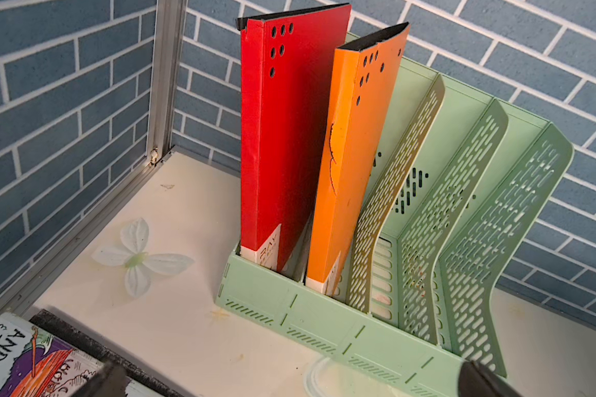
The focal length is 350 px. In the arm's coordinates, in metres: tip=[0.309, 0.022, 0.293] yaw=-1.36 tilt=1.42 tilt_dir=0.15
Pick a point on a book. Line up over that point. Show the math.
Book: pixel (290, 43)
Going straight down, the gripper lands: below the picture
Gap right in the picture ≈ -0.001 m
Gap up in the picture ≈ 0.261 m
Picture right, in the arm's axes = (cos(yaw), sin(yaw)) = (cos(-1.36), sin(-1.36)) = (0.209, -0.978)
Picture up, in the arm's axes = (-sin(yaw), cos(yaw)) = (0.978, 0.209)
Move = gap right × picture right + gap up × picture up = -0.001 × (0.209, -0.978) + 0.261 × (0.978, 0.209) = (0.255, 0.056) m
New position = tip + move = (0.309, 0.022) + (0.255, 0.056) = (0.564, 0.078) m
Distance to move = √(0.255² + 0.056²) = 0.261 m
Already lined up (within 0.02 m)? 0.261 ≥ 0.02, so no
